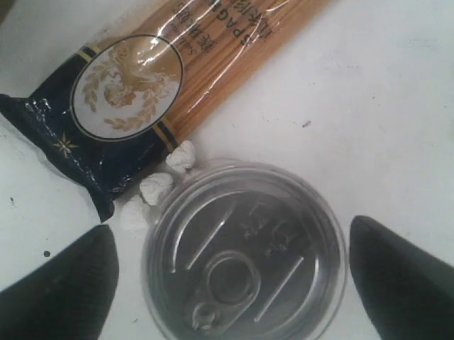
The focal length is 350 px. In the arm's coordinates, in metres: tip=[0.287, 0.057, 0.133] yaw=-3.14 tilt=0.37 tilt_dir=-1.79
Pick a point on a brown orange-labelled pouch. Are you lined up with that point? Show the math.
Brown orange-labelled pouch: at (130, 95)
Where the gripper would land: (227, 246)
Gap right in the picture ≈ -0.053 m
Gap up in the picture ≈ 0.070 m
Picture right, in the arm's axes = (cos(yaw), sin(yaw)) = (cos(-3.14), sin(-3.14)) = (-1.000, -0.002)
Picture up, in the arm's axes = (-sin(yaw), cos(yaw)) = (0.002, -1.000)
Move = gap right × picture right + gap up × picture up = -0.053 × (-1.000, -0.002) + 0.070 × (0.002, -1.000) = (0.053, -0.070) m
Goal = tip + move = (0.287, 0.057) + (0.053, -0.070) = (0.340, -0.013) m
Distance to move = √(0.053² + (-0.070)²) = 0.088 m
Lined up (within 0.02 m)? 0.088 ≥ 0.02, so no
